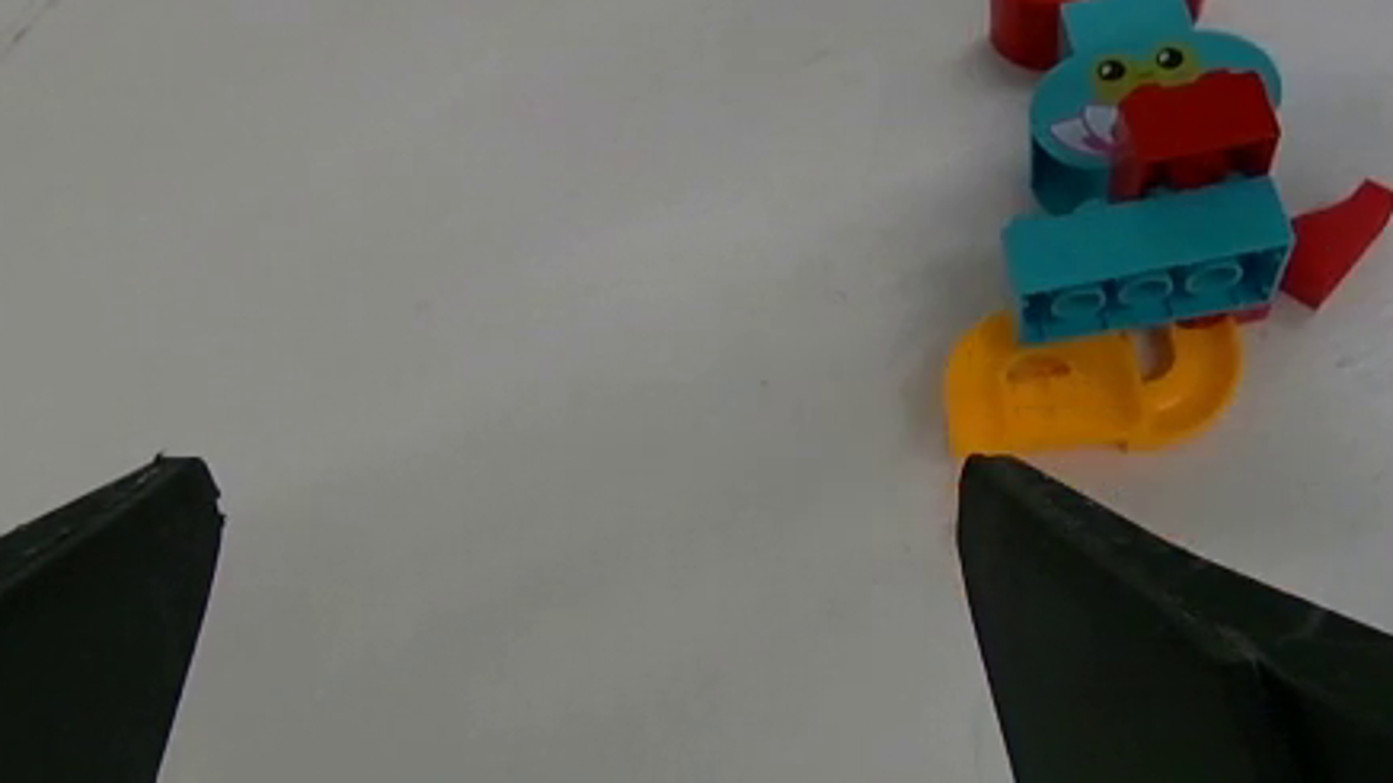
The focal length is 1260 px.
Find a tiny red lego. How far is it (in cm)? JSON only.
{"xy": [1337, 234], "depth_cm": 31.7}
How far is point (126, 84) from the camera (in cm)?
47.9
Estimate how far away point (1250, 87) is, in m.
0.29
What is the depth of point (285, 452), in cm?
38.7
